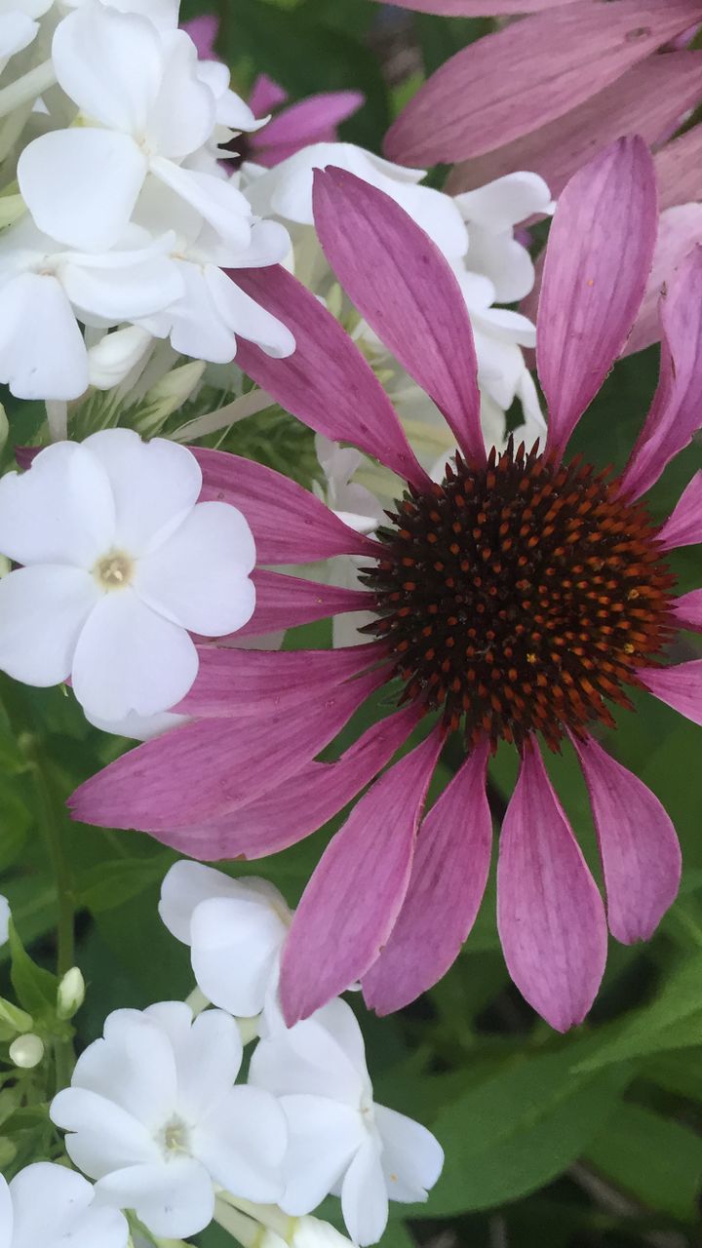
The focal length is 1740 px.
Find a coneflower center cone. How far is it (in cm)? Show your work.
Location: (521, 597)
Edge pixels: (369, 587), (671, 597)
Size in the image = √((671 - 369)² + (597 - 587)²) = 302 px
Actual size ≈ 3.5 cm
Depth = focal length × actual size / size in the image = 1740 × 3.5 / 302 = 20.2 cm
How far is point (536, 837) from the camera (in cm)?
19.9
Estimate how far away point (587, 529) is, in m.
0.204
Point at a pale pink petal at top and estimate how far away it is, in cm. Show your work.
Location: (594, 280)
Edge pixels: (551, 449), (626, 140)
Size in the image = √((626 - 551)² + (449 - 140)²) = 318 px
Actual size ≈ 3.5 cm
Depth = focal length × actual size / size in the image = 1740 × 3.5 / 318 = 19.2 cm
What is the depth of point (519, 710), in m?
0.203
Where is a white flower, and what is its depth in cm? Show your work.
Location: (170, 1118)
Edge pixels: (105, 1024), (257, 1201)
Size in the image = √((257 - 105)² + (1201 - 1024)²) = 233 px
Actual size ≈ 2.2 cm
Depth = focal length × actual size / size in the image = 1740 × 2.2 / 233 = 16.4 cm
